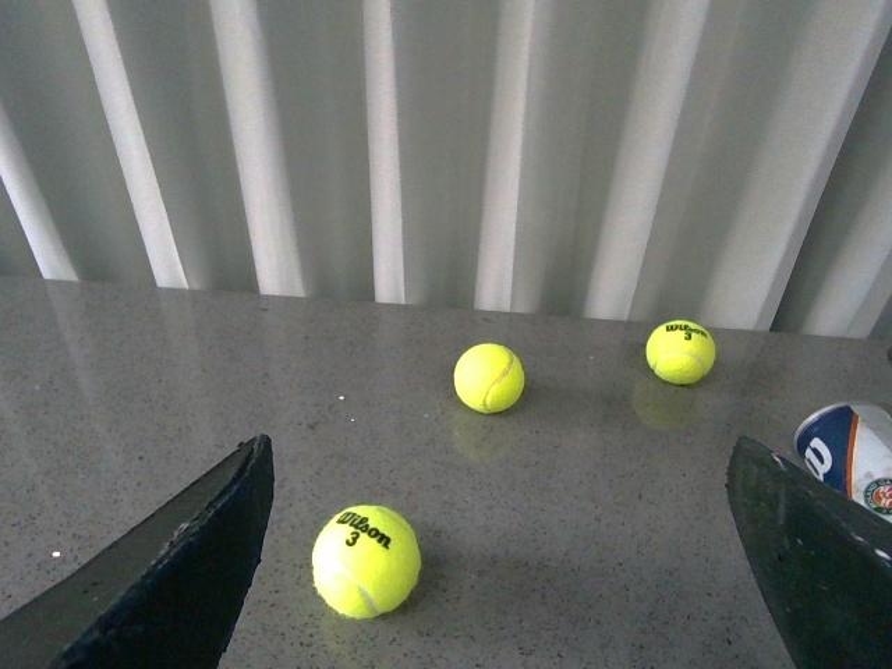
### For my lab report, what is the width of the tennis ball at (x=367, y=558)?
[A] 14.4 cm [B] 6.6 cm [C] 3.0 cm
[B] 6.6 cm

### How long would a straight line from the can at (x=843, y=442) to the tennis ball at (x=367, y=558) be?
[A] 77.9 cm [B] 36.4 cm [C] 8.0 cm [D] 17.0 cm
[B] 36.4 cm

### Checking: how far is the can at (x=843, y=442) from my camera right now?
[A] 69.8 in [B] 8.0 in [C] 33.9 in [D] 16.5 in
[D] 16.5 in

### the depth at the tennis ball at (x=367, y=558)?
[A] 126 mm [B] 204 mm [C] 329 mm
[C] 329 mm

